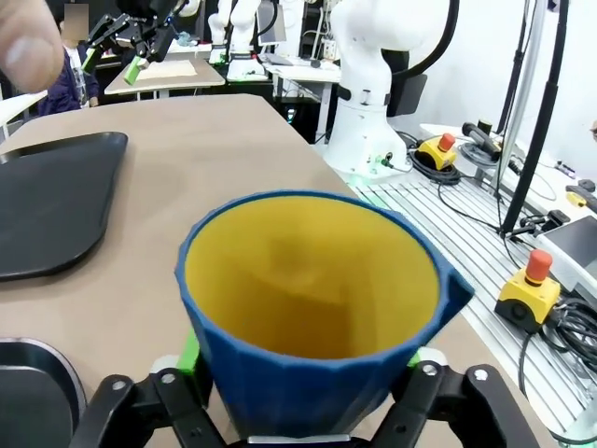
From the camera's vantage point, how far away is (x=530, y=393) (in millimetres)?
313

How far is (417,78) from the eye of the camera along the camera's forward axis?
2066 mm

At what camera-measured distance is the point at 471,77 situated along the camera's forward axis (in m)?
1.914

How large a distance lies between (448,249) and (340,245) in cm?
50.1

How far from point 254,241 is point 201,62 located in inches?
94.74

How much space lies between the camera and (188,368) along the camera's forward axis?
99 mm

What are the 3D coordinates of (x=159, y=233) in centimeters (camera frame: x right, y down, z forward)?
(-12.7, 0.3, 29.2)

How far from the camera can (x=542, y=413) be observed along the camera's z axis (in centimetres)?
28.6

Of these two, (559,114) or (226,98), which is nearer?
(226,98)

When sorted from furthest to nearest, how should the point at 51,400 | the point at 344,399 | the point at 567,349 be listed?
1. the point at 567,349
2. the point at 51,400
3. the point at 344,399

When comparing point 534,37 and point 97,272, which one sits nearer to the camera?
point 97,272

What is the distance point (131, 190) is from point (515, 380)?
1.707 feet

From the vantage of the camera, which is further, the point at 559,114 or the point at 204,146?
the point at 559,114

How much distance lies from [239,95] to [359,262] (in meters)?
0.741

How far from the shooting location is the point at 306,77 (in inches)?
66.30

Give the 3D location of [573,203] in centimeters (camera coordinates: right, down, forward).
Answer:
(76.7, -7.4, 71.5)

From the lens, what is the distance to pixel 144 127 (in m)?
0.539

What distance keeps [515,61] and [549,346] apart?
1.190 metres

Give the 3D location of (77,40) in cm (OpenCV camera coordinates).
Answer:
(-144.8, -124.8, 162.7)

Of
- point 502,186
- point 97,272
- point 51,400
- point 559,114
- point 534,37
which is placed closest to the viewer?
point 51,400

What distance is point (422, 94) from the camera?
2405 millimetres

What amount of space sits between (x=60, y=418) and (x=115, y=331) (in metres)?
0.074

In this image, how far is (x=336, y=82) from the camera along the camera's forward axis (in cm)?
175.0
